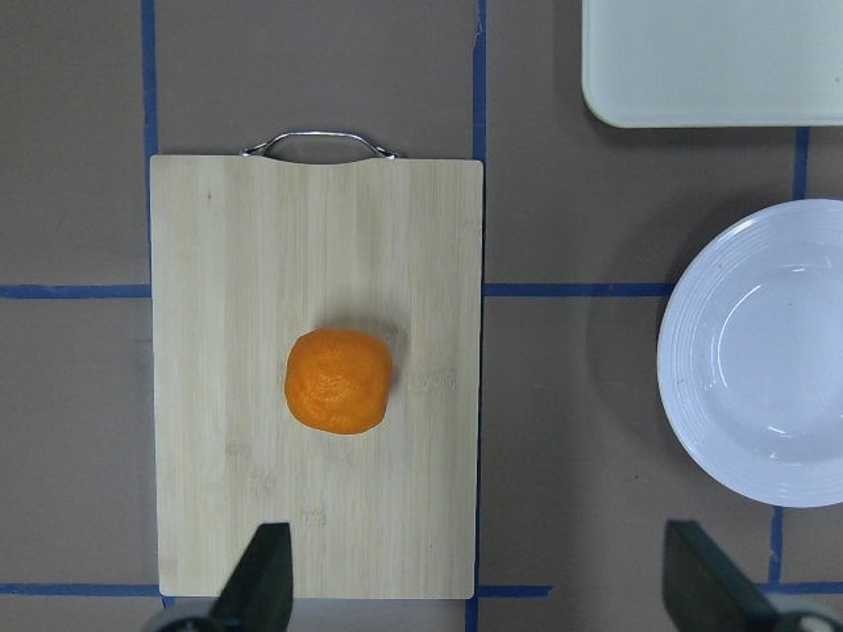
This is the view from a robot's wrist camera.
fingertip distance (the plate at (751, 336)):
38.2 centimeters.
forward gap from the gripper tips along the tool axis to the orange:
22.7 centimeters.
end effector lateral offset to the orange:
7.0 centimeters left.
